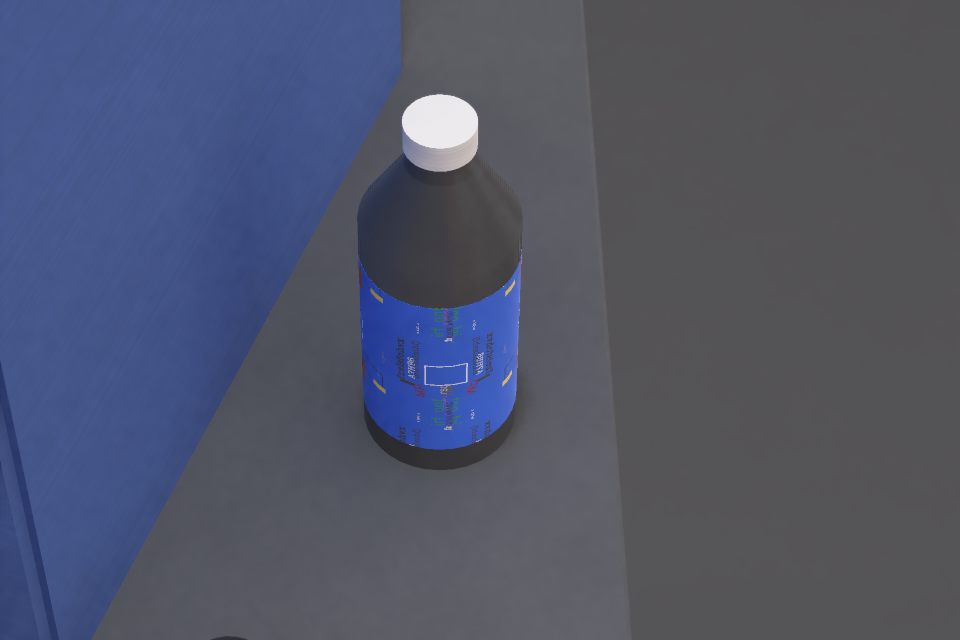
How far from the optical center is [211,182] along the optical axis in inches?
40.32

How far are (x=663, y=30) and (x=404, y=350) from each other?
1.469 m

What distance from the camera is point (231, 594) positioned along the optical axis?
104.9 cm

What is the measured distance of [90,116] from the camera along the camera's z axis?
0.881 metres

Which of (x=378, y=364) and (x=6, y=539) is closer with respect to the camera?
(x=6, y=539)

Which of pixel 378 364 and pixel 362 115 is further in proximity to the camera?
pixel 362 115

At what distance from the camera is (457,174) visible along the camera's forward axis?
98.4cm

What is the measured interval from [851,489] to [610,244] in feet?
1.109

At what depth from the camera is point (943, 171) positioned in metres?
2.336

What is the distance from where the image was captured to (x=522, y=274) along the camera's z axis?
1.169m

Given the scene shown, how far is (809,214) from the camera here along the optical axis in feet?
7.539

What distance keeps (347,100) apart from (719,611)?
0.935 metres

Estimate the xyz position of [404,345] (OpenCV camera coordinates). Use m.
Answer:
(-0.031, 0.011, 1.033)

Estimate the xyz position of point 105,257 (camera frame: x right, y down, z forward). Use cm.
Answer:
(-14.1, -2.3, 93.2)

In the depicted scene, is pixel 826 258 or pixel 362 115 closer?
pixel 362 115

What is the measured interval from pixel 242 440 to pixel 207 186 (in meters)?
0.136

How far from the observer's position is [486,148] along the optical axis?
1.222 meters
